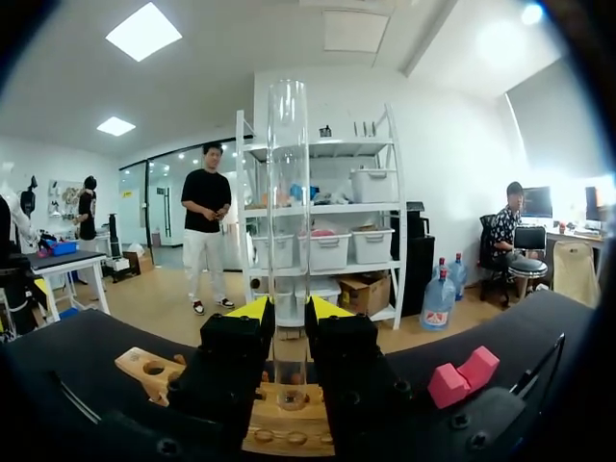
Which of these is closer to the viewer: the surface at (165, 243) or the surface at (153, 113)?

surface at (153, 113)

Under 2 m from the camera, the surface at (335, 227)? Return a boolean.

True

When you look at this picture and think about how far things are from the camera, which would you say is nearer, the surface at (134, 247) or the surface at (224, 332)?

surface at (224, 332)

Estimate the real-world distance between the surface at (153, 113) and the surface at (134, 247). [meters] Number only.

2.52

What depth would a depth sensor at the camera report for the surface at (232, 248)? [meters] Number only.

3.47

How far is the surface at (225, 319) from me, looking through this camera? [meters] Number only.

0.08

